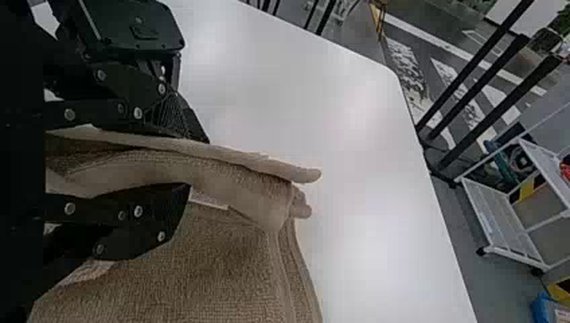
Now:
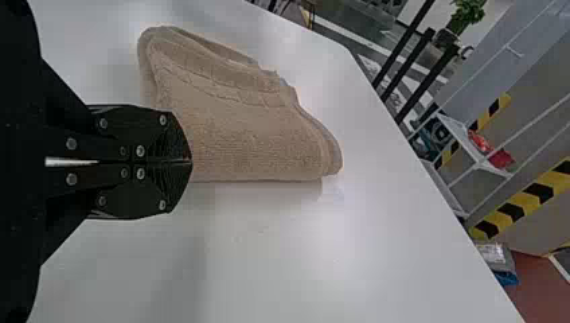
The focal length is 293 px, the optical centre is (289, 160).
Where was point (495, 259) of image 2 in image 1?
out of view
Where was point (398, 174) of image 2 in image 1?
[415, 302]
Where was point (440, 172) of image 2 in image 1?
[516, 208]
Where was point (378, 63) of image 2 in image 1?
[454, 69]
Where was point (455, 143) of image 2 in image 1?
[540, 176]
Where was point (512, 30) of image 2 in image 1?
out of view
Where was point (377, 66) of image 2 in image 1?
[452, 72]
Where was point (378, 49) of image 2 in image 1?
[457, 52]
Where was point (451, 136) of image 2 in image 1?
[535, 168]
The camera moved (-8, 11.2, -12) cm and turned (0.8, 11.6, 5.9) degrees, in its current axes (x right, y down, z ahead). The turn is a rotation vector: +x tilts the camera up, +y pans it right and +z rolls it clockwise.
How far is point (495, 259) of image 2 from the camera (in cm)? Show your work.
Match in image 1: out of view, so can't triangulate
Depth by eye ≈ 168.1 cm
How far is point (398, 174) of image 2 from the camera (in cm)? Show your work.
Match in image 1: (415, 302)
Lens distortion: small
Corrected for the turn = (415, 302) rotated by (-0.8, -11.6, -5.9) degrees = (363, 287)
Parallax in y = 287 - 174 = 113 px
Pixels from centre = 287 - 160 = 127 px
Depth = (focal length * move down - pixels from centre * move ahead) / parallax = (293 * 11.2 - 127 * (-12)) / 113 = (3281.6 - (-1524)) / 113 = 4805.6 / 113 = 42.5 cm
